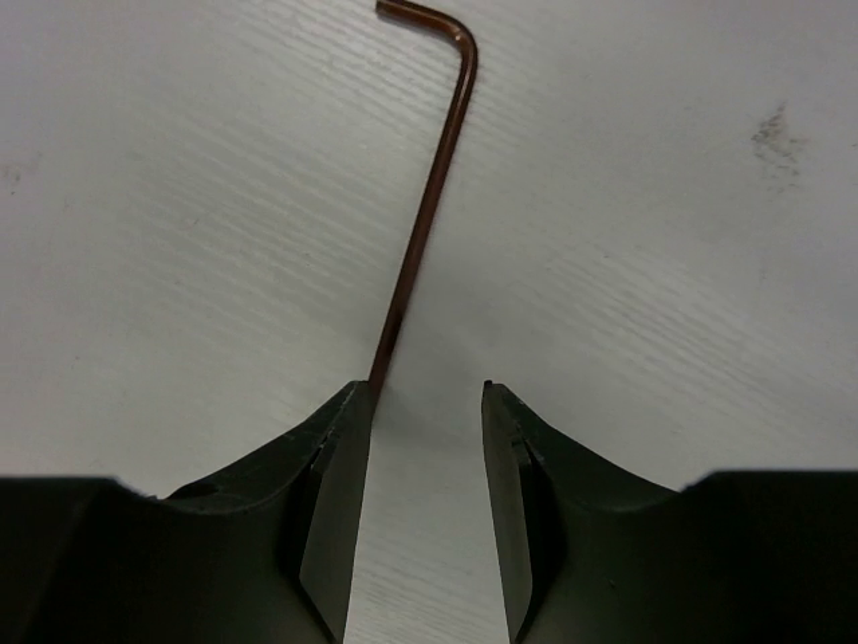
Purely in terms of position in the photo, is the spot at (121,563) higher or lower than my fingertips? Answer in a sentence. The spot at (121,563) is lower in the photo.
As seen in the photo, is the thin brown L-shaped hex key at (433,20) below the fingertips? No.
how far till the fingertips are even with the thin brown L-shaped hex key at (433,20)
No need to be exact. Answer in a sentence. The approach-axis offset between the TCP and the thin brown L-shaped hex key at (433,20) is 3 in.
